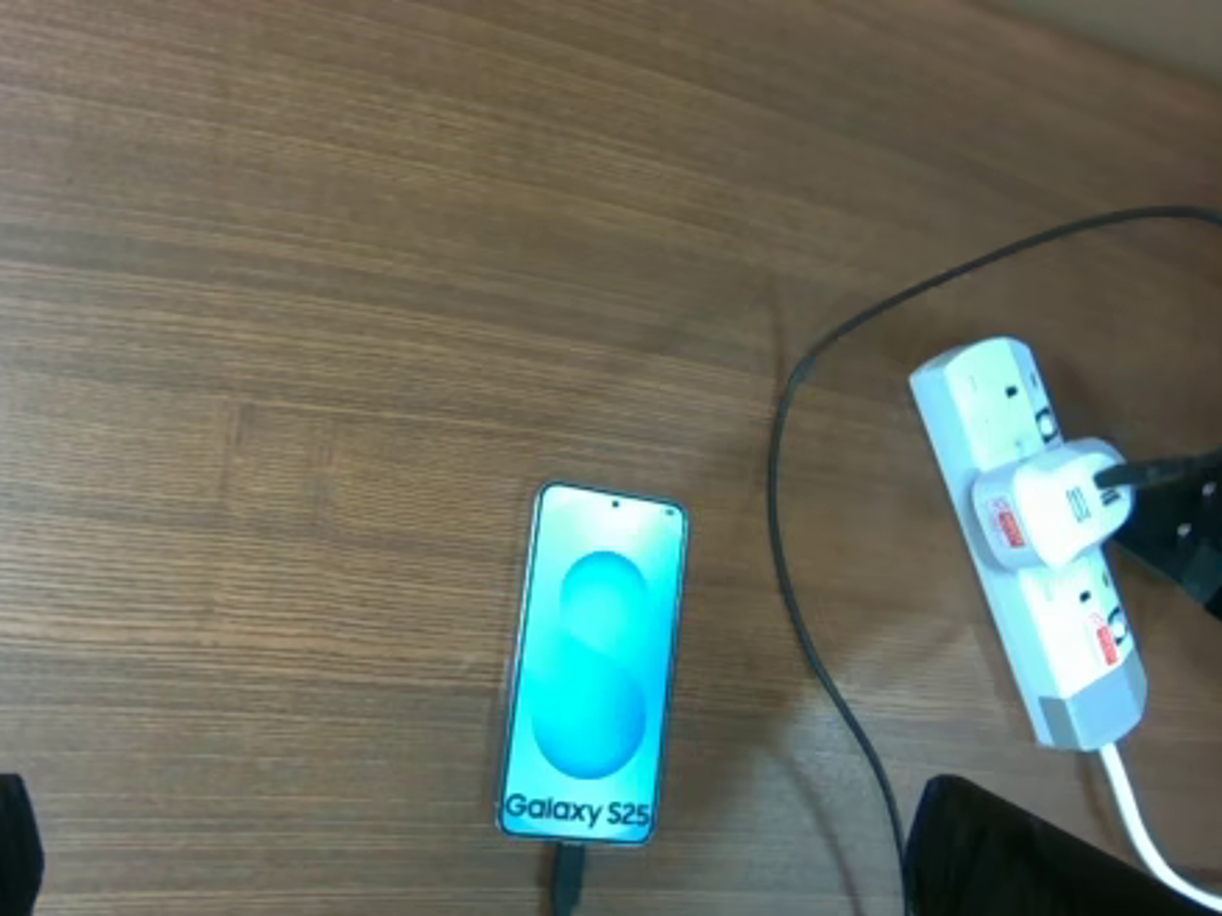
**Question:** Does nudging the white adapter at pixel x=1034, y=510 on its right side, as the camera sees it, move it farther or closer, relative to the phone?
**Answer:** Closer

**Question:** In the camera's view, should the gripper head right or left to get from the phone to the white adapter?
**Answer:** Right

